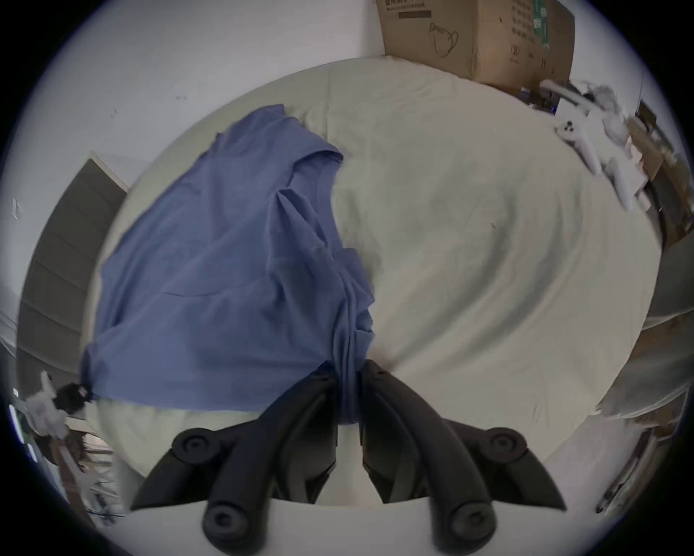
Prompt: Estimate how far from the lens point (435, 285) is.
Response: roughly 13.1 cm

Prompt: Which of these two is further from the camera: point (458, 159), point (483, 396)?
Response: point (458, 159)

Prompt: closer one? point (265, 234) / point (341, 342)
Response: point (341, 342)

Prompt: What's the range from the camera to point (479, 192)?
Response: roughly 15.2 cm

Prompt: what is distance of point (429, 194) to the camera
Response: roughly 16.1 cm

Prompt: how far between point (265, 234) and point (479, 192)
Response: roughly 19.7 cm

